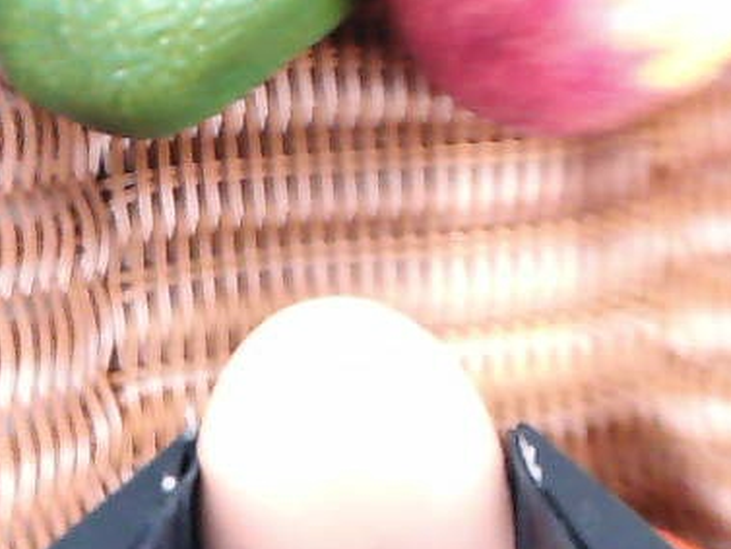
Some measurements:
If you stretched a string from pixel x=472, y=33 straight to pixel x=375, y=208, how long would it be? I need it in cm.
~6.7 centimetres
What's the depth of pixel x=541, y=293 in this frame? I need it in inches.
~8.4 inches
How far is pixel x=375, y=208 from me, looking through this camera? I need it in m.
~0.210 metres
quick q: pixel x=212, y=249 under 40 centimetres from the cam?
yes
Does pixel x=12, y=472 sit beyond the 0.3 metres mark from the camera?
no
